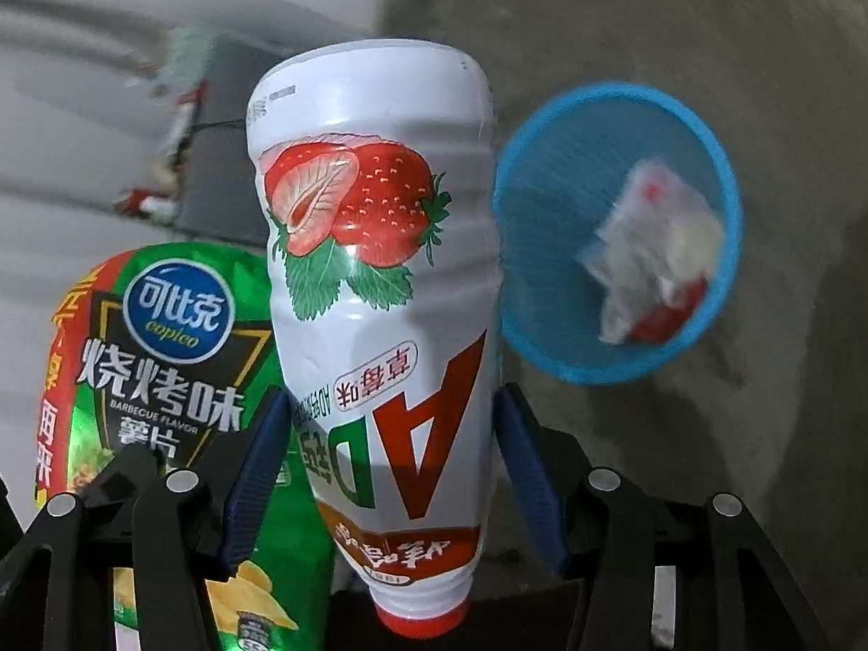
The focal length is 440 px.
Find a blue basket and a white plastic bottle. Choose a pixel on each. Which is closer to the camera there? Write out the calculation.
Blue basket: pixel (561, 172), depth: about 45.4 cm
White plastic bottle: pixel (367, 139), depth: about 9.4 cm
Depths: 9.4 < 45.4
Closer to the camera: white plastic bottle
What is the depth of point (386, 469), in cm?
10.0
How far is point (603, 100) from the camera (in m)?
0.36
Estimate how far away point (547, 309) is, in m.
0.45
